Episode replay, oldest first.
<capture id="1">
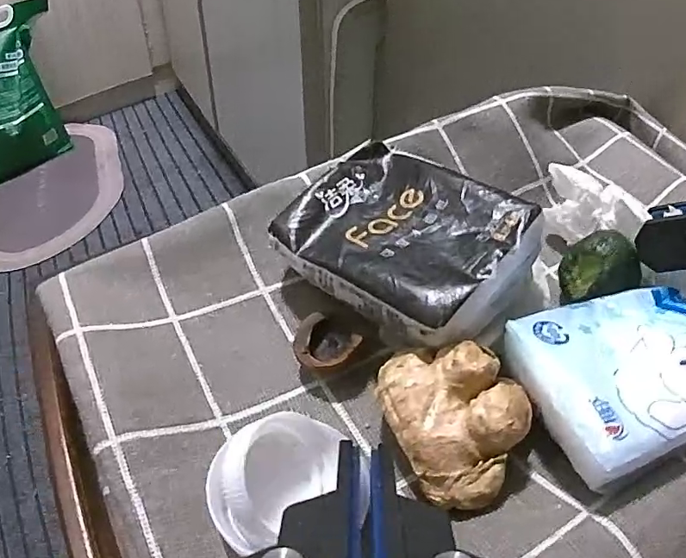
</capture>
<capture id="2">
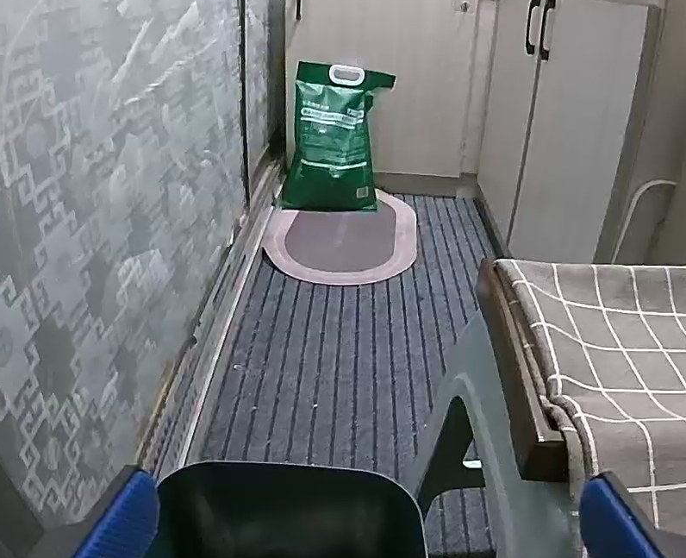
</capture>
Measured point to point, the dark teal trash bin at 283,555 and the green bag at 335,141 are 1164 millimeters apart.
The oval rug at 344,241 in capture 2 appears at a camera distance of 1361 millimeters.
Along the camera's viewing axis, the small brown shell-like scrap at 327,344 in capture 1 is 160 millimeters out.
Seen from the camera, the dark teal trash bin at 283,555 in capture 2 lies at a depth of 464 millimeters.
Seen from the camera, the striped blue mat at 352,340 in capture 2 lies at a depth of 1015 millimeters.
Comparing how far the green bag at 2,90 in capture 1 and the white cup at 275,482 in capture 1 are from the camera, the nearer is the white cup.
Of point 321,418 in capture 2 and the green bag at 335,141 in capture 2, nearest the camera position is point 321,418 in capture 2.
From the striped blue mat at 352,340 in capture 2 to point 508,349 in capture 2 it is 735 millimeters.
